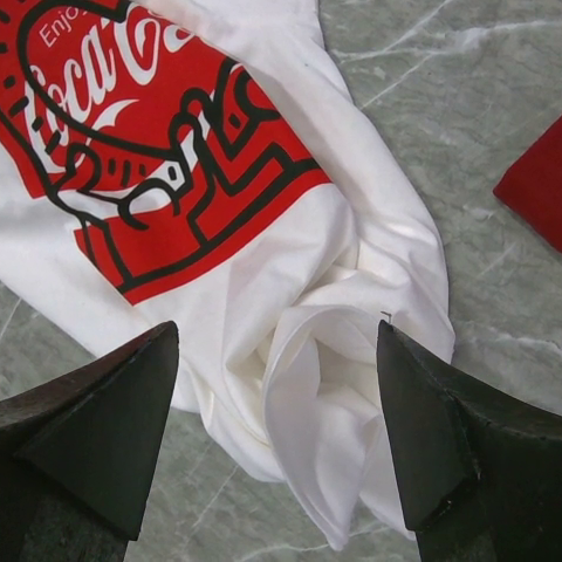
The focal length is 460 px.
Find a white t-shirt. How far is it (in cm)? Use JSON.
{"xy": [116, 169], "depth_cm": 31.2}
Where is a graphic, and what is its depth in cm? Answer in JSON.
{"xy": [127, 122], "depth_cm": 30.2}
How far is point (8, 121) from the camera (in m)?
0.325
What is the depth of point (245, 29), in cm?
29.8
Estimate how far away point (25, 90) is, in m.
0.317
